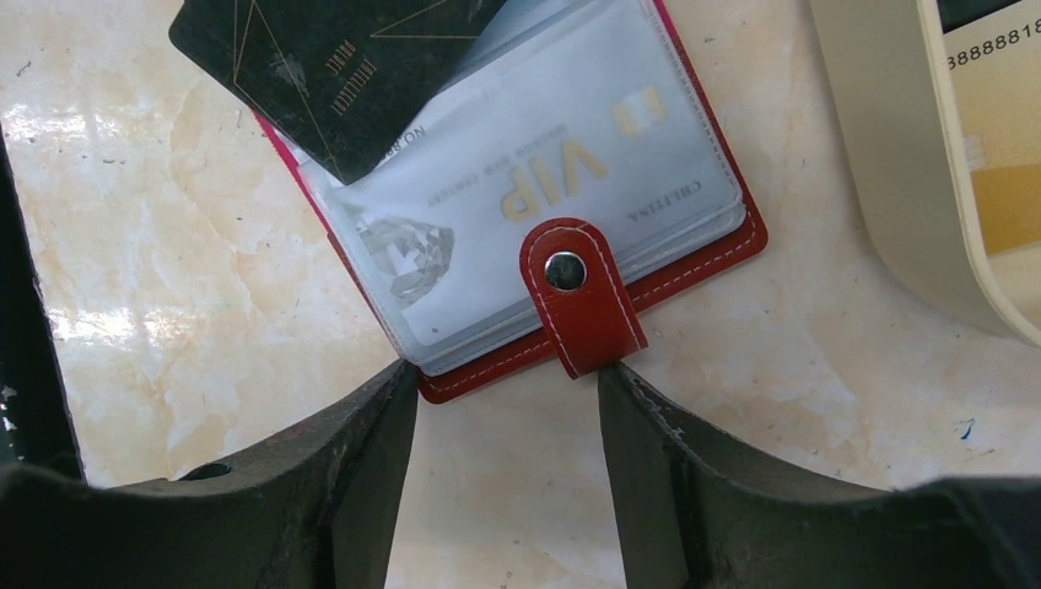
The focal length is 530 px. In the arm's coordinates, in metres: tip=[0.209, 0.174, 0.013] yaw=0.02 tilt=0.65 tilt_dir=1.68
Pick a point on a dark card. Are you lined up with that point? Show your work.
Dark card: pixel (338, 64)
Spot straight below the gripper: (506, 371)
Offset right in the image ≈ -0.038 m
Offset up in the image ≈ 0.078 m
Image right, in the arm's axes = (cos(yaw), sin(yaw)) = (cos(0.02), sin(0.02)) = (1.000, 0.020)
Image up, in the arm's axes = (-sin(yaw), cos(yaw)) = (-0.020, 1.000)
Move = offset right * image right + offset up * image up = -0.038 * (1.000, 0.020) + 0.078 * (-0.020, 1.000) = (-0.040, 0.077) m
Target = tip + move = (0.209, 0.174) + (-0.040, 0.077) = (0.169, 0.251) m
Distance to move = sqrt((-0.040)^2 + 0.077^2) = 0.087 m
Lined up (within 0.02 m)? 0.087 >= 0.02, so no
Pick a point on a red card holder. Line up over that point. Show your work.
Red card holder: pixel (743, 244)
Spot straight below the gripper: (506, 371)
Offset right in the image ≈ 0.061 m
Offset up in the image ≈ 0.037 m
Image right, in the arm's axes = (cos(yaw), sin(yaw)) = (cos(0.02), sin(0.02)) = (1.000, 0.020)
Image up, in the arm's axes = (-sin(yaw), cos(yaw)) = (-0.020, 1.000)
Move = offset right * image right + offset up * image up = 0.061 * (1.000, 0.020) + 0.037 * (-0.020, 1.000) = (0.060, 0.038) m
Target = tip + move = (0.209, 0.174) + (0.060, 0.038) = (0.269, 0.212) m
Distance to move = sqrt(0.060^2 + 0.038^2) = 0.071 m
Lined up already (within 0.02 m)? 0.071 >= 0.02, so no
